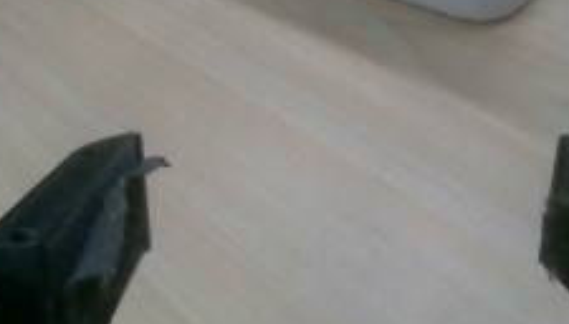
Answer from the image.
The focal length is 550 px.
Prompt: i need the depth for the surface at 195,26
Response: 277 mm.

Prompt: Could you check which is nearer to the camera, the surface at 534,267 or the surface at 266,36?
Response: The surface at 534,267.

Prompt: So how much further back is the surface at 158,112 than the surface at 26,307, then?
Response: 182 mm.

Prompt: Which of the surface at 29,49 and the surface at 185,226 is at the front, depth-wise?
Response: The surface at 185,226.

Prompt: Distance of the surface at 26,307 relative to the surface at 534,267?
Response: 152 mm.

